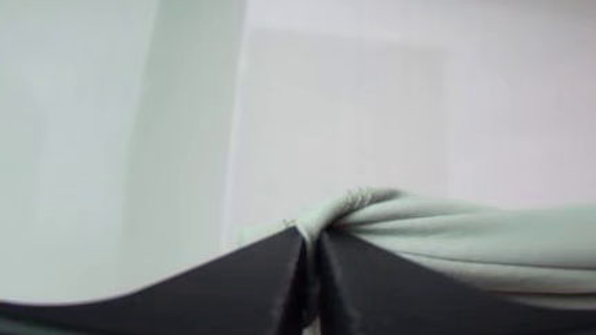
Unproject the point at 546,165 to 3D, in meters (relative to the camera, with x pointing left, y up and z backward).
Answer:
(-0.364, -0.005, -0.637)

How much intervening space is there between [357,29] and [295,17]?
91 millimetres

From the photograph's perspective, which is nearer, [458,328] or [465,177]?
[458,328]

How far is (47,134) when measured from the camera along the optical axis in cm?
59.8

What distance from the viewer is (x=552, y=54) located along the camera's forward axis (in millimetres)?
676

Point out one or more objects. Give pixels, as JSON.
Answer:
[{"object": "cloth", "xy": [564, 244]}]

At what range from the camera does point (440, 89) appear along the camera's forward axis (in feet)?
2.131

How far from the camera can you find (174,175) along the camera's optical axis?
1.978 feet

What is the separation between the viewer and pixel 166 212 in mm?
593

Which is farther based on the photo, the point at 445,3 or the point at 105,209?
the point at 445,3

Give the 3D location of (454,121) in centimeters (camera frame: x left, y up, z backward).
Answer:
(-21.7, 6.2, -64.1)

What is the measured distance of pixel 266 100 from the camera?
24.77 inches

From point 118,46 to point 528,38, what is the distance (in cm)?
62.7

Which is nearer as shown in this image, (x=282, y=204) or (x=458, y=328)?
(x=458, y=328)

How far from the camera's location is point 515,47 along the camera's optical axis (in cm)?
67.2

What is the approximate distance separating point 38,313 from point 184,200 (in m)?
0.567

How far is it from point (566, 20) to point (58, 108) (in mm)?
812

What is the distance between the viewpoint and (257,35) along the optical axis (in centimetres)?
64.8
